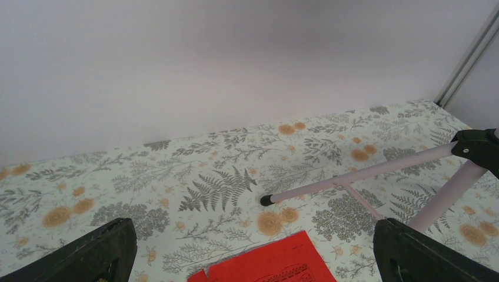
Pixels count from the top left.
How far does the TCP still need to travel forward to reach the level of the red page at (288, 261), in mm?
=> ~208 mm
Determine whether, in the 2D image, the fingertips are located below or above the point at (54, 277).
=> Above
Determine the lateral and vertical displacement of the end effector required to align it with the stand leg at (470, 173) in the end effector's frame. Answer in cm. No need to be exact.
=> Right: 23 cm, down: 7 cm
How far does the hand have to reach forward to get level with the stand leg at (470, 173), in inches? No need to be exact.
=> ~6 in
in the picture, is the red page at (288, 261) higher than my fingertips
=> No
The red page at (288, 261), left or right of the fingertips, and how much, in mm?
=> Right: 55 mm
